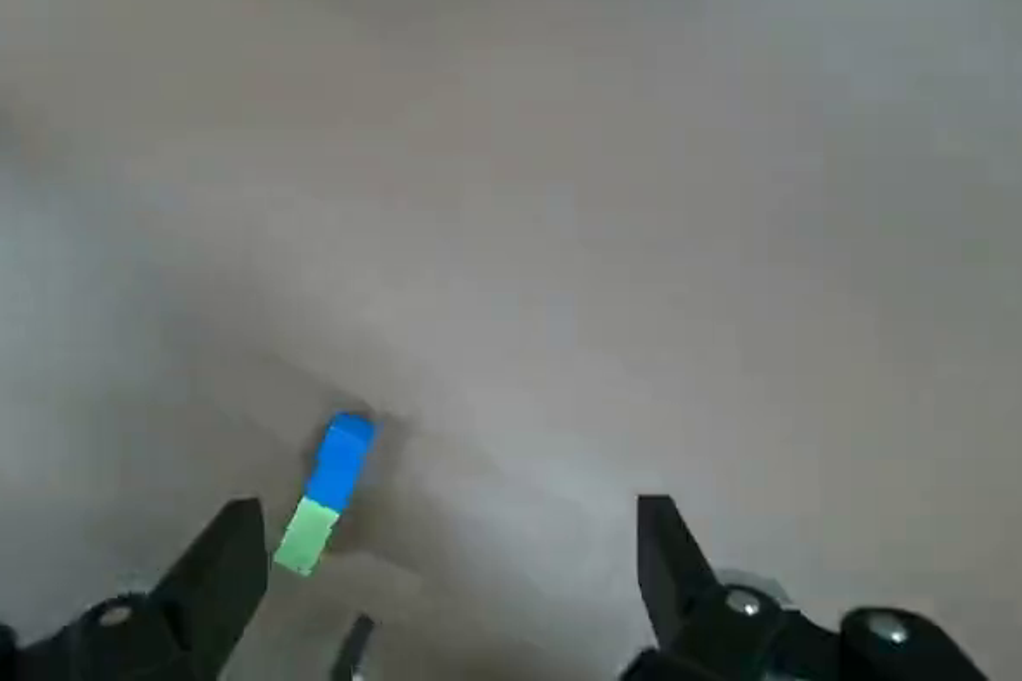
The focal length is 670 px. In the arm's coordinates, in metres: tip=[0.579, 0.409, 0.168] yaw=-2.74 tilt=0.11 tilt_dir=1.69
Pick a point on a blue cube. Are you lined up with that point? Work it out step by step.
Blue cube: pixel (348, 455)
Spot straight below the gripper: (486, 310)
Error right in the picture ~ -0.063 m
Error up in the picture ~ -0.061 m
Picture right, in the arm's axes = (cos(yaw), sin(yaw)) = (cos(-2.74), sin(-2.74)) = (-0.920, -0.391)
Picture up, in the arm's axes = (-sin(yaw), cos(yaw)) = (0.391, -0.920)
Move = error right * picture right + error up * picture up = -0.063 * (-0.920, -0.391) + (-0.061) * (0.391, -0.920) = (0.034, 0.081) m
New position = tip + move = (0.579, 0.409) + (0.034, 0.081) = (0.613, 0.490) m
Distance to move = sqrt(0.034**2 + 0.081**2) = 0.088 m
Lined up (within 0.02 m)? 0.088 >= 0.02, so no
